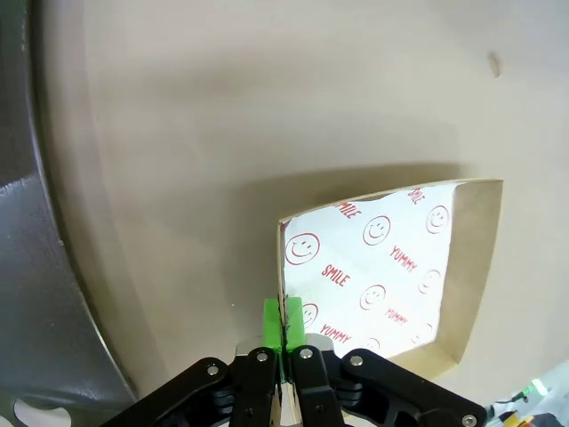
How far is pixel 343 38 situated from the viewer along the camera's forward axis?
14.2cm

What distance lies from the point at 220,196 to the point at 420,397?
0.13m

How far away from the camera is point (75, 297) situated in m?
0.17

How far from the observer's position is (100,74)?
13.5 centimetres

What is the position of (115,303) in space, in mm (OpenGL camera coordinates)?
(-107, -54, -180)

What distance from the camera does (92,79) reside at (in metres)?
0.14

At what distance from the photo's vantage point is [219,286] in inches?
7.18

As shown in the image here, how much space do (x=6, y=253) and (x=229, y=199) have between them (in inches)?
6.34

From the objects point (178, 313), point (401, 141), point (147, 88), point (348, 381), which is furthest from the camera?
point (178, 313)

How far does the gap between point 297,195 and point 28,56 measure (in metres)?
0.17

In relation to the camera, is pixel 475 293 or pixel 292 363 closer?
pixel 292 363

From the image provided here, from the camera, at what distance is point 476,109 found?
16.0cm

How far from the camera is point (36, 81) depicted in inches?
5.07

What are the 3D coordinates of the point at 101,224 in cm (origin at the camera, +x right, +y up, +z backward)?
(-10.3, -0.4, -16.2)

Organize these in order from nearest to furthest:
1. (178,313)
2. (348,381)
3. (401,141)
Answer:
(348,381) < (401,141) < (178,313)

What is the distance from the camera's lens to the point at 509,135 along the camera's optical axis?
6.61 inches

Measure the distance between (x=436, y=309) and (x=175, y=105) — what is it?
0.21 meters

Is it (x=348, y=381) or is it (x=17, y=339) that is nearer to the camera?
(x=348, y=381)

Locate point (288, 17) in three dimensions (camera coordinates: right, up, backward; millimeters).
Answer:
(2, 98, -136)

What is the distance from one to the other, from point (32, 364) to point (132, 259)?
0.16 metres

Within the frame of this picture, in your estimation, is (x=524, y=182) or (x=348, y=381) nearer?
(x=348, y=381)

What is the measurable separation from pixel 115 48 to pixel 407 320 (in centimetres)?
24.0

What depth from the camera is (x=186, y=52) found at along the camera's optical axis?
0.451ft
